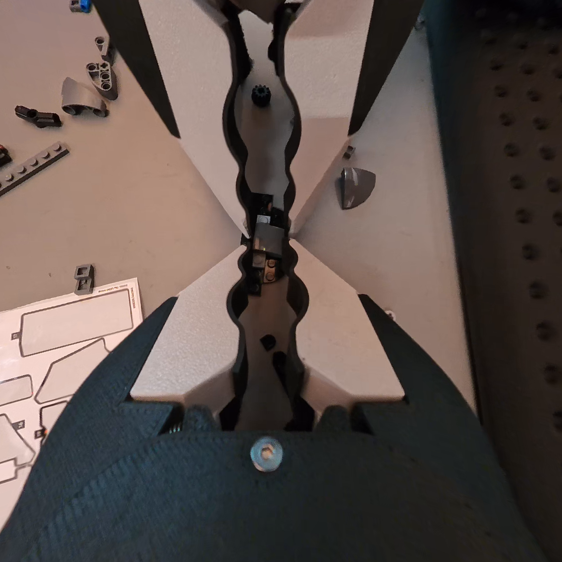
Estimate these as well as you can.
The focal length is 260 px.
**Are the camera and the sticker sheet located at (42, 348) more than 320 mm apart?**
No

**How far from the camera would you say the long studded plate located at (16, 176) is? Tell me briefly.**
Looks like 147 mm.

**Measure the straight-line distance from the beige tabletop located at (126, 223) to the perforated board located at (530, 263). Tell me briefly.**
235 mm

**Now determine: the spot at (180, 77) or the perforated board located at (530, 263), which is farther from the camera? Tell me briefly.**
The perforated board located at (530, 263), by depth.

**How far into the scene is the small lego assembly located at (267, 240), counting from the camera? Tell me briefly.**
Maybe 148 mm.

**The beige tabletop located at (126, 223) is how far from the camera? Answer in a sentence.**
It's roughly 153 mm from the lens.

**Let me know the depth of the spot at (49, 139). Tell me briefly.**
Around 157 mm.

